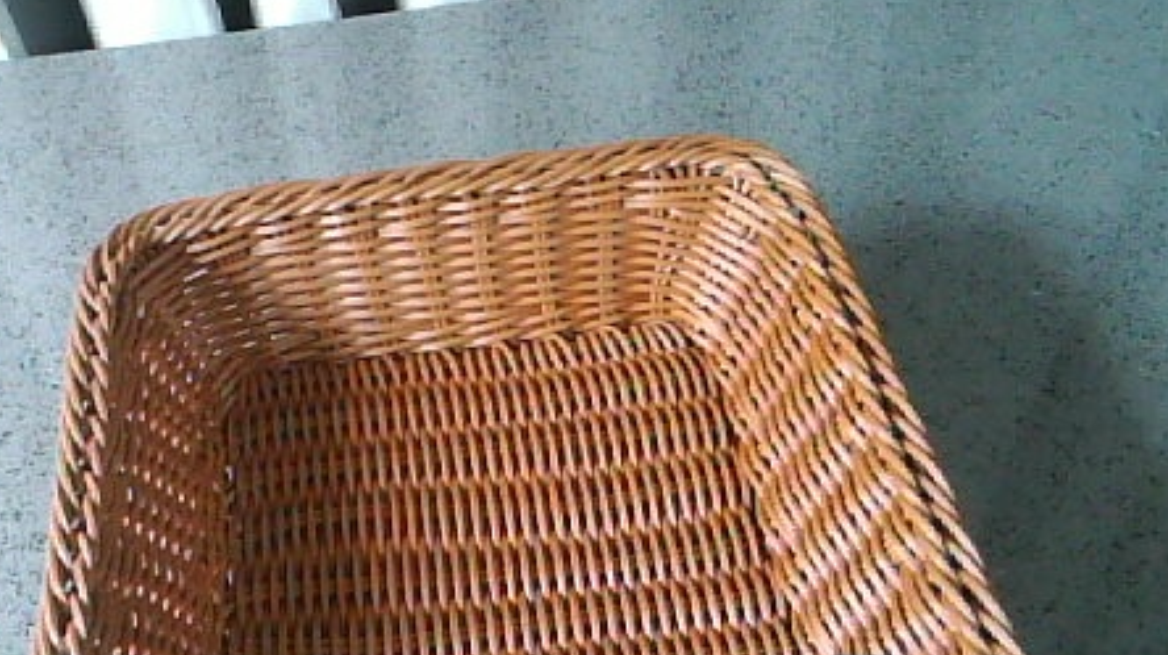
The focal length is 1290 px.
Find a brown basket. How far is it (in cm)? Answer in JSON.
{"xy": [493, 487], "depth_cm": 42.6}
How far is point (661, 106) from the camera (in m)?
0.574
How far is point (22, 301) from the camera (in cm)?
51.2
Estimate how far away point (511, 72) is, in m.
0.596
